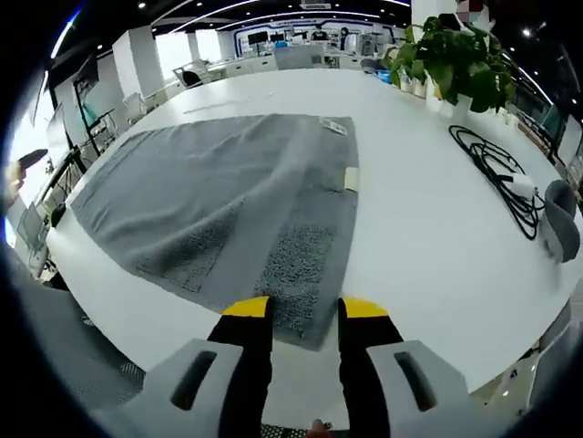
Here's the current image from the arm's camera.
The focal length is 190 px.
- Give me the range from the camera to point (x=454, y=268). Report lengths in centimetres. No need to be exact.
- 13cm.
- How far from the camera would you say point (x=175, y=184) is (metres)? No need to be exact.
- 0.23m.
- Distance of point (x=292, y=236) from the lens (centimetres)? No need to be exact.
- 17cm.
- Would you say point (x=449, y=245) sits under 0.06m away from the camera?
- Nope.
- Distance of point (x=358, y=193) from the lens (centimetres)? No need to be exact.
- 19cm.
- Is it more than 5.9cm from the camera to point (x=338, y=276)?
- Yep.
